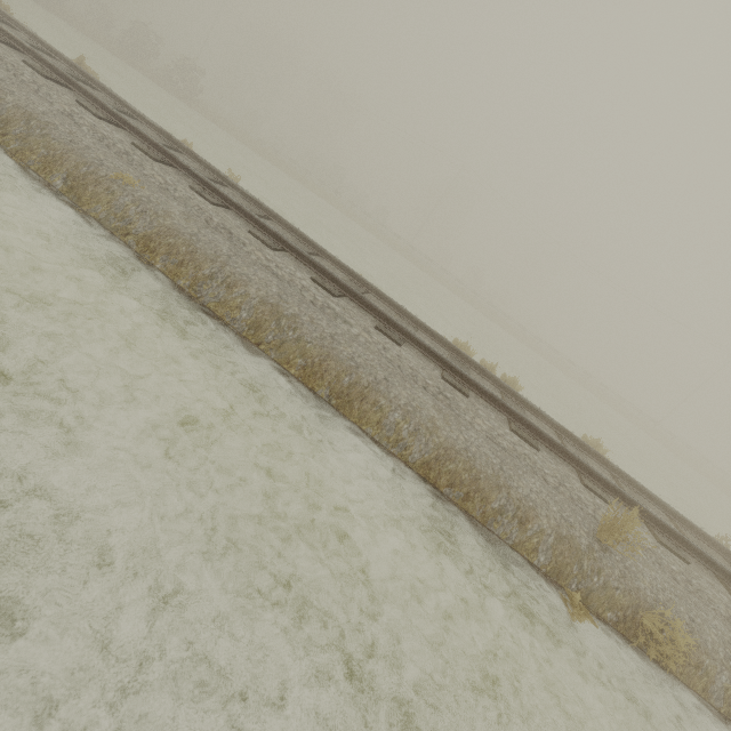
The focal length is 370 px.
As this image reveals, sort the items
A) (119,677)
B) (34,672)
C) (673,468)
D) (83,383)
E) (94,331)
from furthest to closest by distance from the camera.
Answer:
(673,468)
(94,331)
(83,383)
(119,677)
(34,672)

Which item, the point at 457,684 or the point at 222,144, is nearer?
the point at 457,684

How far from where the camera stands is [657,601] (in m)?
4.64

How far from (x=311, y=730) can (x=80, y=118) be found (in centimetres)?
917

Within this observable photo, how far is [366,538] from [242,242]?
492 cm

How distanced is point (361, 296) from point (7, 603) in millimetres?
5594

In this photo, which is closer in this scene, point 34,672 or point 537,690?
point 34,672

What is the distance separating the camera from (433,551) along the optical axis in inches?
172

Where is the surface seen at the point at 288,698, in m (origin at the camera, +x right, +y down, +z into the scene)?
(-0.53, 2.30, 2.52)

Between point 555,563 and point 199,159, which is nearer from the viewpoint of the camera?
point 555,563

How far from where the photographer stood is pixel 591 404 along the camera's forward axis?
2873 cm

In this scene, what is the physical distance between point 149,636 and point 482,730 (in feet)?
9.41

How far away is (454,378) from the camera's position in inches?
250

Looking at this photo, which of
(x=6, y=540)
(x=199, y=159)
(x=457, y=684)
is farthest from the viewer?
(x=199, y=159)

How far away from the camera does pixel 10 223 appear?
16.1 ft

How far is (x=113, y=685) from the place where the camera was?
2096mm

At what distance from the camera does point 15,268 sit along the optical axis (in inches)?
171

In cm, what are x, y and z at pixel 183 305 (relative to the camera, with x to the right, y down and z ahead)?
(-247, -81, 496)

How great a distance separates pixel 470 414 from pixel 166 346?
175 inches

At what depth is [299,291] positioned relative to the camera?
592cm

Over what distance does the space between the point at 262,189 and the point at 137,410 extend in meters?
19.9

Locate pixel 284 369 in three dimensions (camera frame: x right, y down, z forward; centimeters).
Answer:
(-108, 5, 489)
